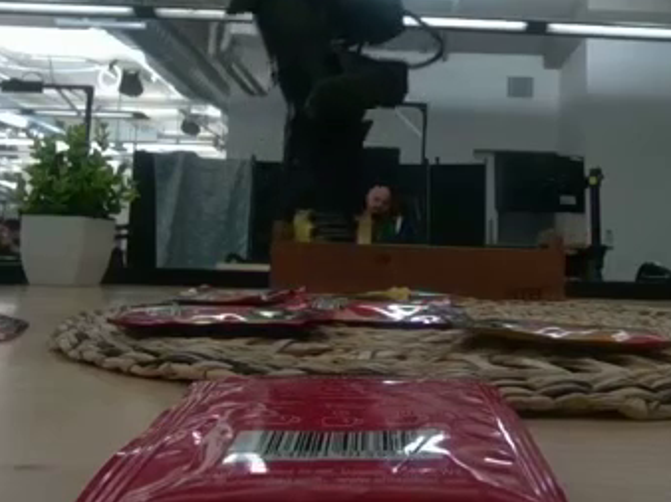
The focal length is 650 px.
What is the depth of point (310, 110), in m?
0.49
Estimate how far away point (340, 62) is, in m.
0.56
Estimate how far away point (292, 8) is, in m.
0.55
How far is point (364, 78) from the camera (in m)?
0.49
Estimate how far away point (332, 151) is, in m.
0.55
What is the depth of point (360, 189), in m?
0.56
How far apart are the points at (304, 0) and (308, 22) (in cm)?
2.1
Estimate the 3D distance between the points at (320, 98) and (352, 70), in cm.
3.4
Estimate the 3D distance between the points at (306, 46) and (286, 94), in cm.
4.4
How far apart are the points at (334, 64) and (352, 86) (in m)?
0.08
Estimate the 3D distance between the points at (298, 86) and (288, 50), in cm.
3.1
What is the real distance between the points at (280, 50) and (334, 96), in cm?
10.3
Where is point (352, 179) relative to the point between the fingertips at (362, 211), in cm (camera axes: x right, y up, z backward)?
-0.8, 2.7, 1.0
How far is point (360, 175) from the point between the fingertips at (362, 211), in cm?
3.2
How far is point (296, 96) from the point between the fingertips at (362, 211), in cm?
11.3
